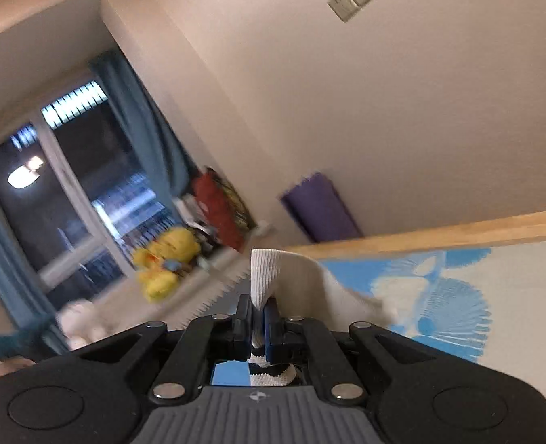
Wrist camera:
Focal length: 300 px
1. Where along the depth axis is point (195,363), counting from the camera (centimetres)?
Around 6.6 cm.
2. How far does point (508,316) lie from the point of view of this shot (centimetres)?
Around 34.8 cm.
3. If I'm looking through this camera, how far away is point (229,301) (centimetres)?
Around 117.8 cm.
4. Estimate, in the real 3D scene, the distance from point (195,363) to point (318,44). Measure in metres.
Around 1.110 m.
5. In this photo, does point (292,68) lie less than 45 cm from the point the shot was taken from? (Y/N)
N.
